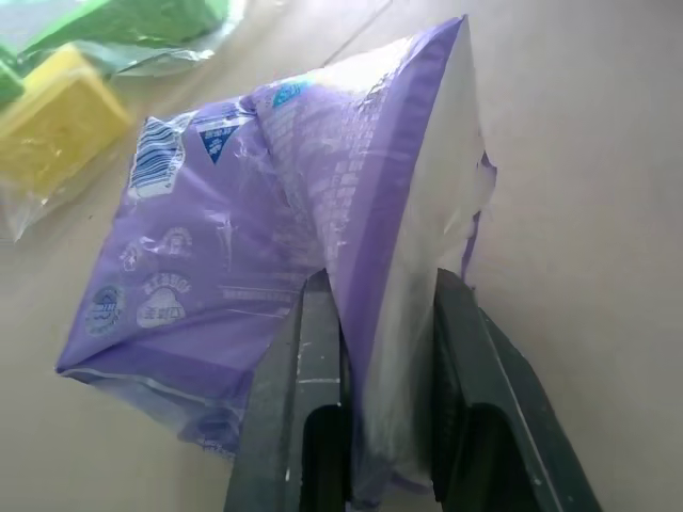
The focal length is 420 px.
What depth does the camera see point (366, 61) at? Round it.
4 inches
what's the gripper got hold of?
a purple and white plastic packet
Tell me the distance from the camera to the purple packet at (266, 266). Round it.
4 inches
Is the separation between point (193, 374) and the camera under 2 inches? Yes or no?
no
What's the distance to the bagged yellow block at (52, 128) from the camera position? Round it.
12 inches
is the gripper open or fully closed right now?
partly open, closed around something
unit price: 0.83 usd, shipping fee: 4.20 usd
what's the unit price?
the unit price is 0.83 usd.
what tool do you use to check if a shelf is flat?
a spirit level
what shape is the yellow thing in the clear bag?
a rectangular block
